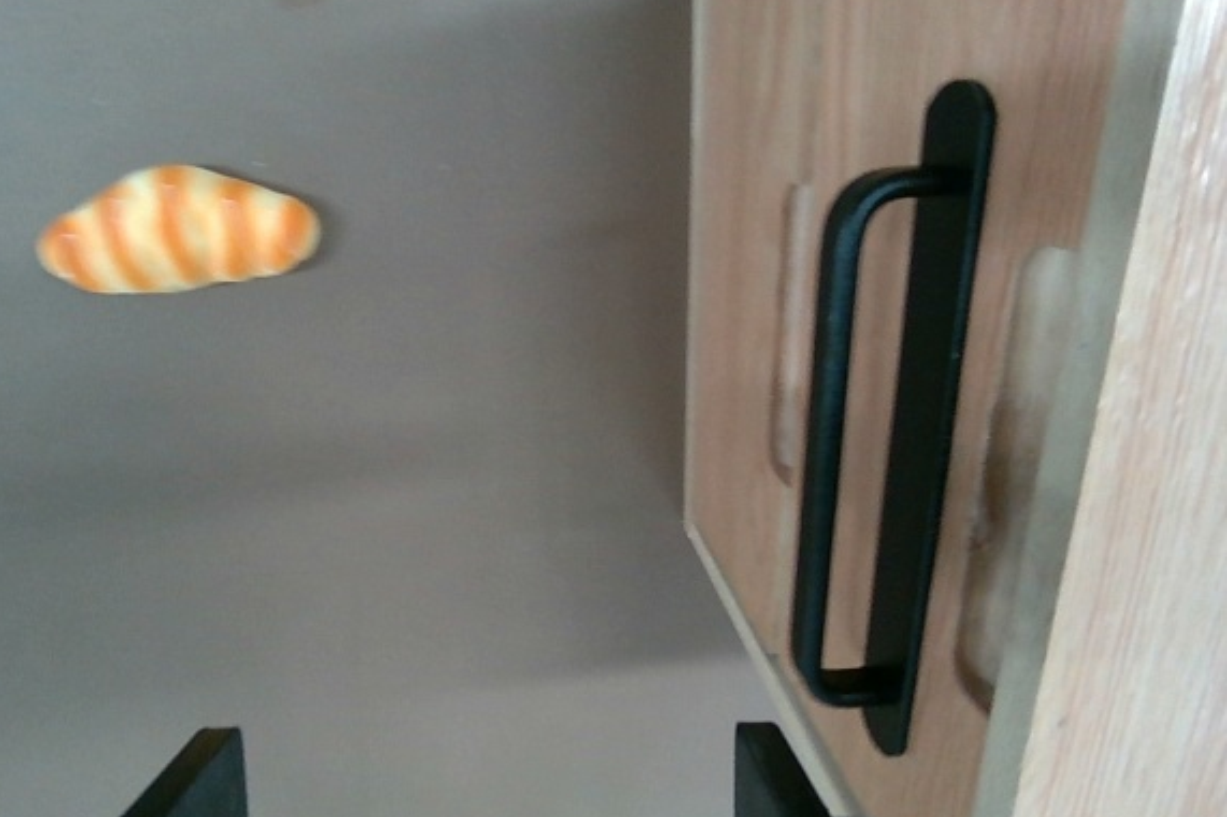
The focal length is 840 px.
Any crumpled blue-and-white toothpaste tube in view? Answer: nope
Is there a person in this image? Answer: nope
